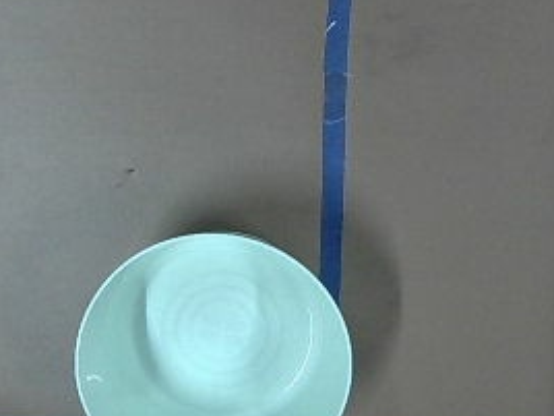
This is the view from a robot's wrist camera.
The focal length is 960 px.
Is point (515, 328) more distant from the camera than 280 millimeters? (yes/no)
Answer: yes
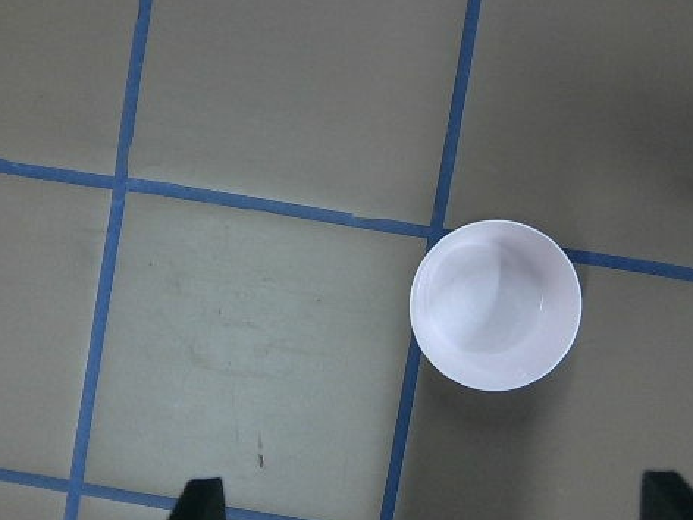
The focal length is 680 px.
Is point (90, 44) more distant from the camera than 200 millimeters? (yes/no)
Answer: yes
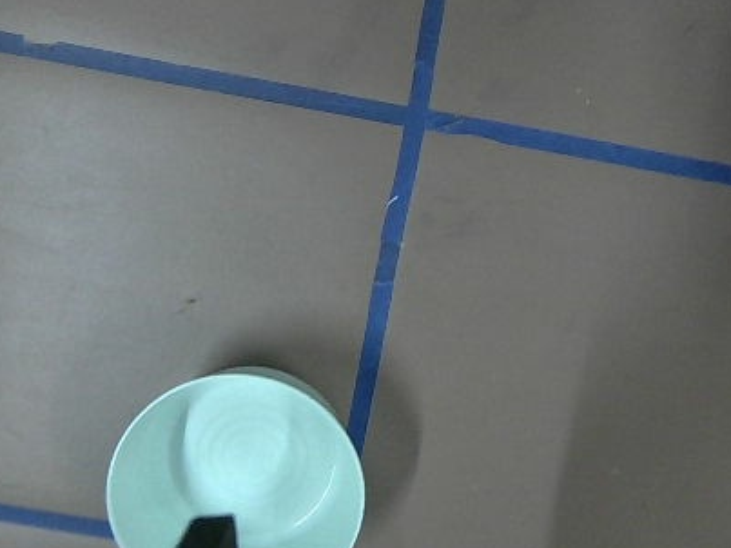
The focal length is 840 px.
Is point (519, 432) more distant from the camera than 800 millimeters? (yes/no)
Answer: no
